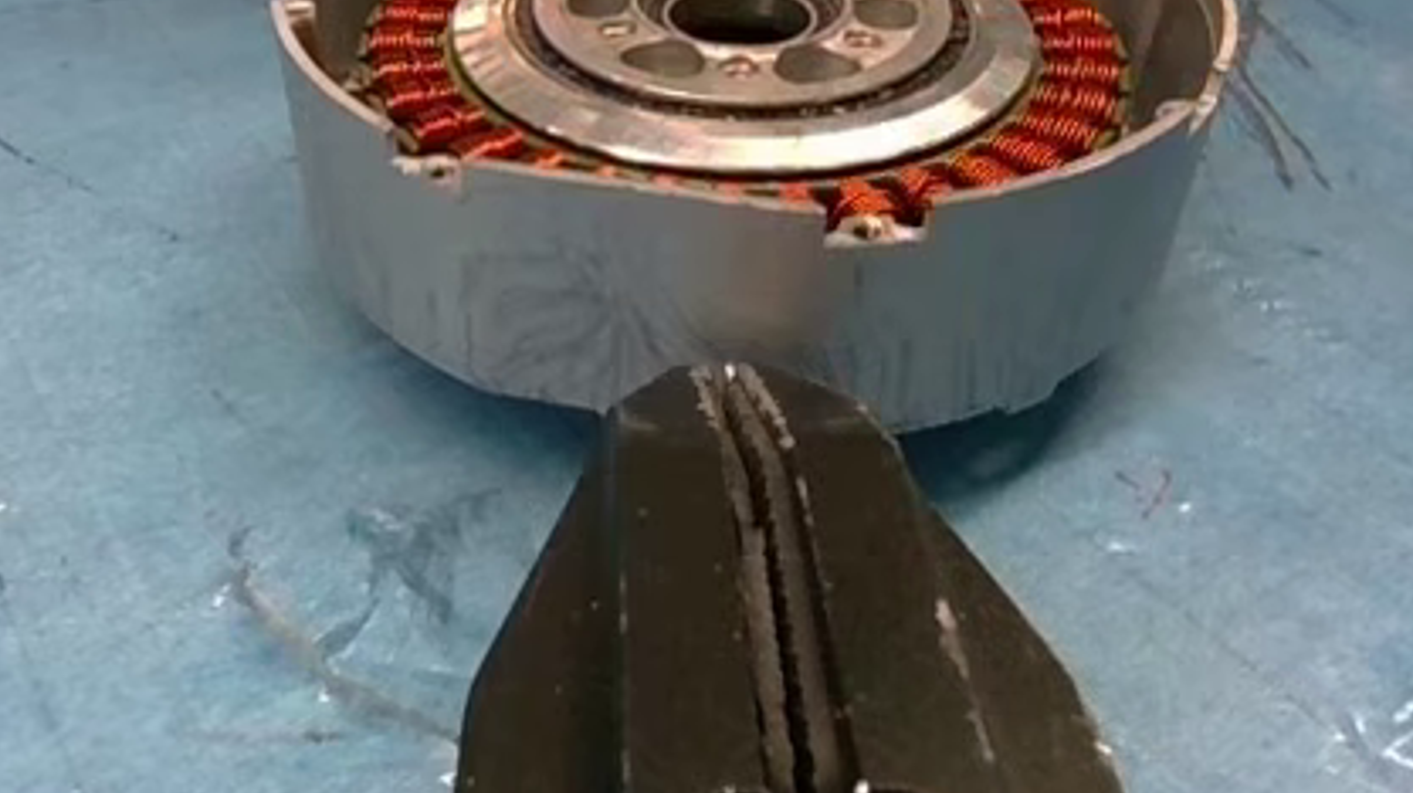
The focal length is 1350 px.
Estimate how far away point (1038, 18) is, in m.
0.14
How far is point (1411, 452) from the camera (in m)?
0.14
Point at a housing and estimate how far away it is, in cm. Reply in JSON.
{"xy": [747, 116], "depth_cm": 13.0}
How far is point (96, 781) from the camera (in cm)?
10.2
